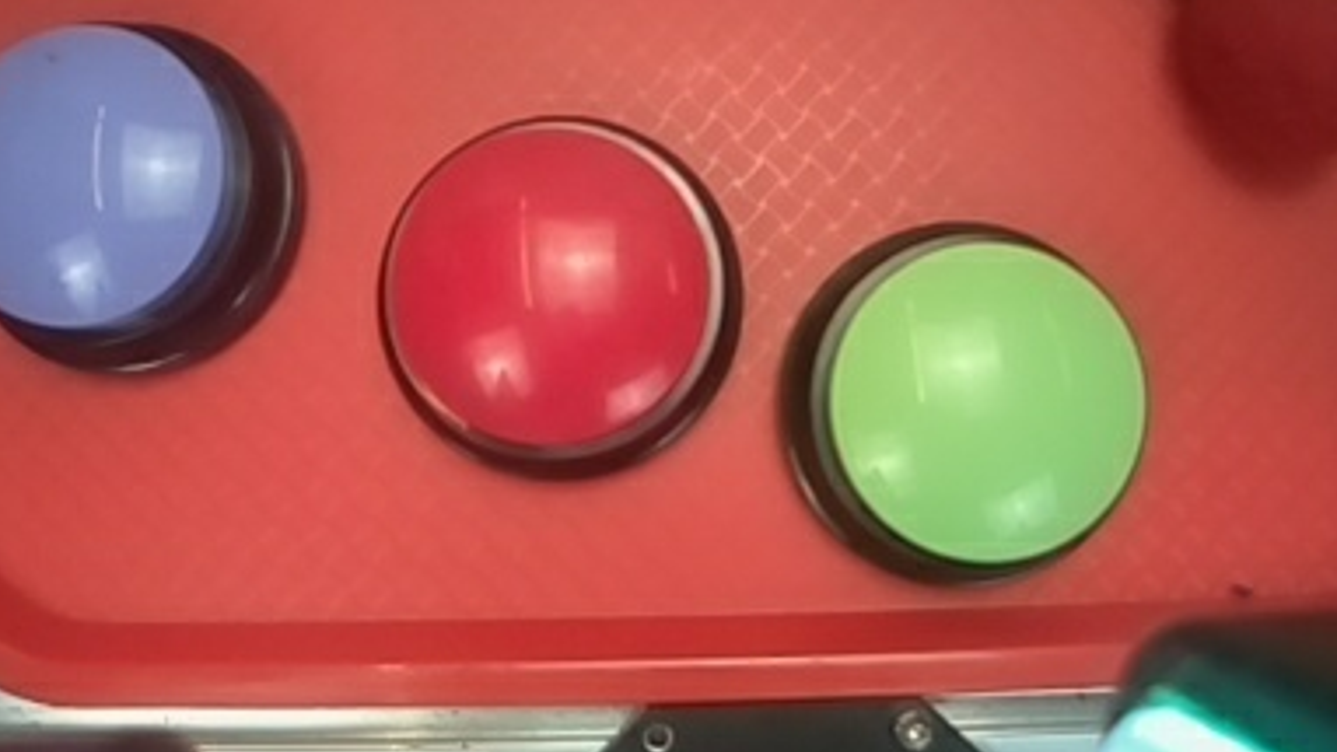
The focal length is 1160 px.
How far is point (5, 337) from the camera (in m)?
0.285
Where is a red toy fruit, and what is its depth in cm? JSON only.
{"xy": [1286, 57], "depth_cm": 26.4}
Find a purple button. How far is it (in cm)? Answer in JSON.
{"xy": [85, 183], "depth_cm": 25.2}
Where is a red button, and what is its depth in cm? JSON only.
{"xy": [554, 285], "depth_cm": 25.1}
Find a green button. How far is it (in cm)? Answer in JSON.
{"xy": [974, 403], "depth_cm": 25.3}
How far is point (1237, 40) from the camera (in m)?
0.268
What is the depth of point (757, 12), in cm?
29.3
